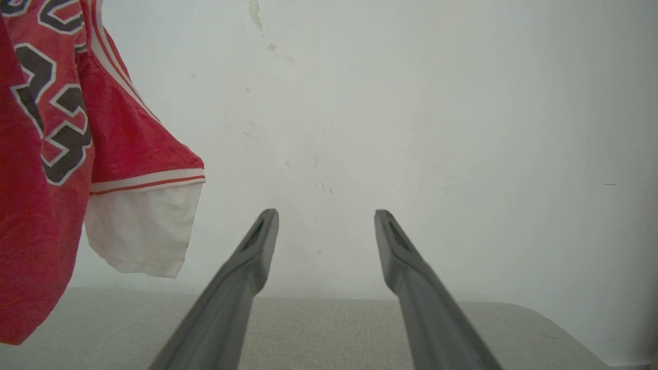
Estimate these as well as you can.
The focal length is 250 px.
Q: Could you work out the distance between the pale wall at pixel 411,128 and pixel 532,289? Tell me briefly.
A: The estimated distance from pixel 532,289 to the pale wall at pixel 411,128 is 0.473 m.
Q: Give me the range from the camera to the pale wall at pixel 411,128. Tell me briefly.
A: Looking through the camera, the pale wall at pixel 411,128 is about 0.534 m away.
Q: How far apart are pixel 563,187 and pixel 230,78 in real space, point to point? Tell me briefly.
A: Taking depth into account, pixel 563,187 and pixel 230,78 are 0.754 m apart.
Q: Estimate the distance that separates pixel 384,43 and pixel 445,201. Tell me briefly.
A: The direct distance between pixel 384,43 and pixel 445,201 works out to 0.355 m.
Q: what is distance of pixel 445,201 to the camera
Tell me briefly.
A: The depth of pixel 445,201 is 0.556 m.
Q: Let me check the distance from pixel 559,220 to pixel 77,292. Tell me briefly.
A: From pixel 559,220 to pixel 77,292 it is 1.027 m.
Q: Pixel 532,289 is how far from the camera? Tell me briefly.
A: The estimated depth of pixel 532,289 from the camera is 0.575 m.
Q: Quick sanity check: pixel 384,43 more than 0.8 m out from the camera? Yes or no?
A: No
